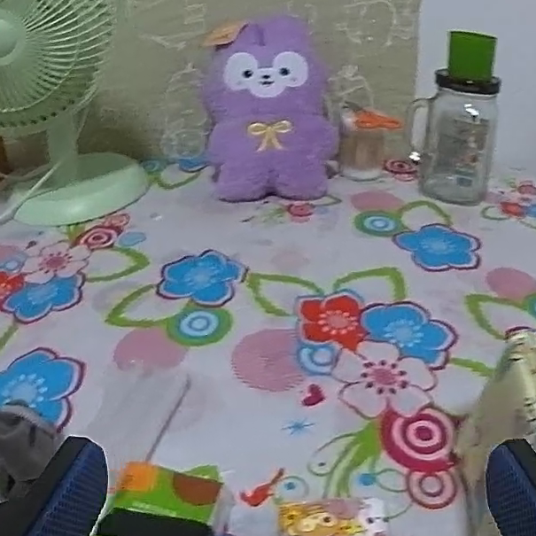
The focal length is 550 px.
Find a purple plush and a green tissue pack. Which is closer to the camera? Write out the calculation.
Purple plush: pixel (269, 108), depth ≈ 54.4 cm
Green tissue pack: pixel (159, 533), depth ≈ 23.0 cm
Depths: 23.0 < 54.4
Answer: green tissue pack
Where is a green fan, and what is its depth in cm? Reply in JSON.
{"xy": [17, 46], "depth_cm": 39.3}
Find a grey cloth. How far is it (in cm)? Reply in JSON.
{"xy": [8, 445], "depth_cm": 24.7}
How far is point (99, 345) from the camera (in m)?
0.378
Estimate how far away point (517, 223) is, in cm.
54.4
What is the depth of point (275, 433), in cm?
31.4
